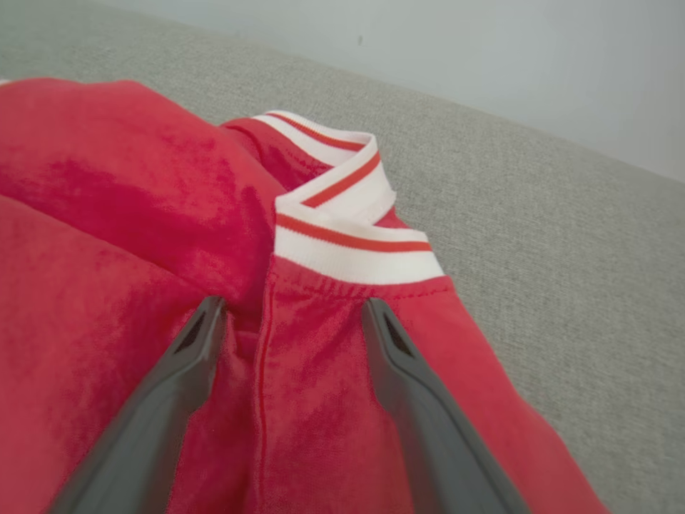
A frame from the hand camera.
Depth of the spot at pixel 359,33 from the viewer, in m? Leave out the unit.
0.454
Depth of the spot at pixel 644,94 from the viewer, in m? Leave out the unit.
0.443
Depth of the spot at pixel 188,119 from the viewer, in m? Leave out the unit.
0.104
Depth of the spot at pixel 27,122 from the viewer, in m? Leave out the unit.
0.088
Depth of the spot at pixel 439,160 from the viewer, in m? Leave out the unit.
0.206
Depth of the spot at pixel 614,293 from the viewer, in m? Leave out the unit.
0.180
